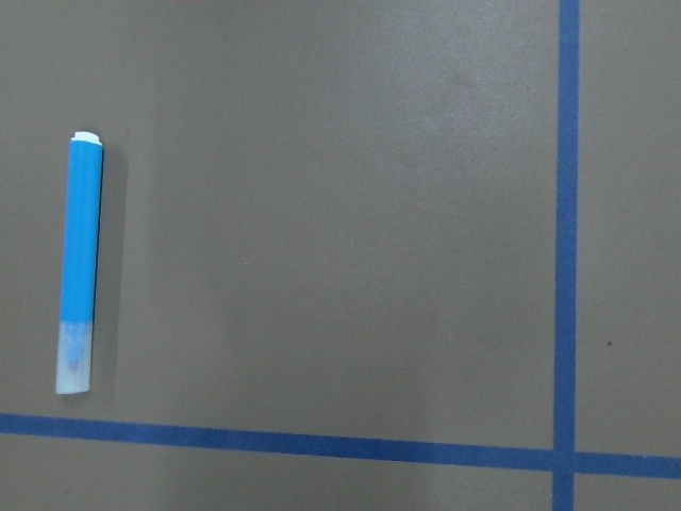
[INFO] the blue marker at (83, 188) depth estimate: 10.0 in.
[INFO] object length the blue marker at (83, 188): 5.3 in.
